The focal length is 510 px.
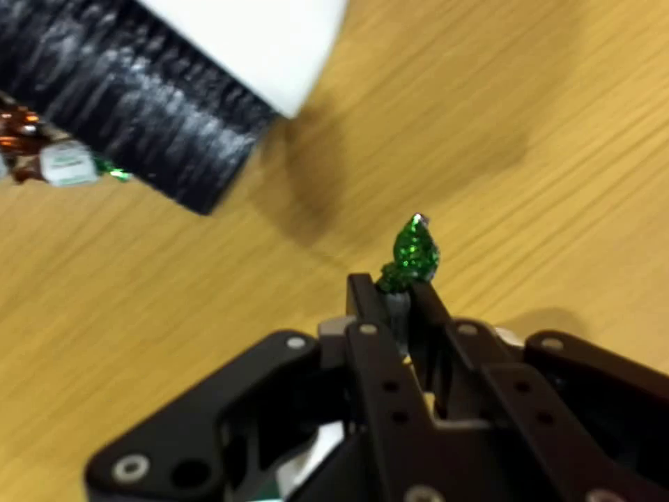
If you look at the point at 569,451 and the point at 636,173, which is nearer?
the point at 569,451

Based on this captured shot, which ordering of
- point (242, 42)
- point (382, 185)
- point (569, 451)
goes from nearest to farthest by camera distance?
point (569, 451)
point (242, 42)
point (382, 185)

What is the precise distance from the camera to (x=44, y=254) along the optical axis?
0.26 m

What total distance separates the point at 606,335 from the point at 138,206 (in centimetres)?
33.0

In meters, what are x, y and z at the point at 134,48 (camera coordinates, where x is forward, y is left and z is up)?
(0.200, 0.081, 0.081)

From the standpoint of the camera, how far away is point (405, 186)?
287 millimetres

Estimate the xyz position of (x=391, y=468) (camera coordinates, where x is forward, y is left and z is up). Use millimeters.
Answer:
(75, -8, -32)

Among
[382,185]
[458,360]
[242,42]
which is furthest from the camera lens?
[382,185]

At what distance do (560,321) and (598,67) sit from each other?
167mm

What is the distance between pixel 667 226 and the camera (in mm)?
346

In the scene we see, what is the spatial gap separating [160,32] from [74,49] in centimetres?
3.5

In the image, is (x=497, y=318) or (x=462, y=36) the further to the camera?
(x=497, y=318)

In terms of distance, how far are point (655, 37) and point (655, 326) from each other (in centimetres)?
20.8

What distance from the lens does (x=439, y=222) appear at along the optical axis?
303 millimetres

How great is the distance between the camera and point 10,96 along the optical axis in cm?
19.7

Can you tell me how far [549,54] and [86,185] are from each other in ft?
0.80

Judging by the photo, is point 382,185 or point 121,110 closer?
point 121,110

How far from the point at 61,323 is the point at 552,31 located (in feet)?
0.99

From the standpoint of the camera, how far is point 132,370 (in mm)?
301

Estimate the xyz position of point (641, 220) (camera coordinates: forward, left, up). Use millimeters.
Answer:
(338, -192, 19)

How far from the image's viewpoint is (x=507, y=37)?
0.26 metres

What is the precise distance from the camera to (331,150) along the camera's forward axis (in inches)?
10.49

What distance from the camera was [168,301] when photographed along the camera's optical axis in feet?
0.94
